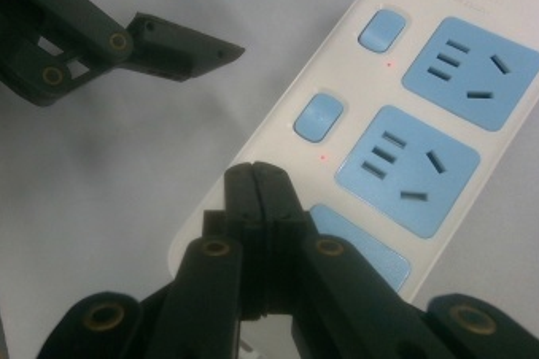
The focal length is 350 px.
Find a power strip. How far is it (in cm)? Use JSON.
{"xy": [387, 131], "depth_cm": 11.5}
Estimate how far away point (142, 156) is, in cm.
15.8
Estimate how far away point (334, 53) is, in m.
0.13
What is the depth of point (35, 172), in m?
0.16
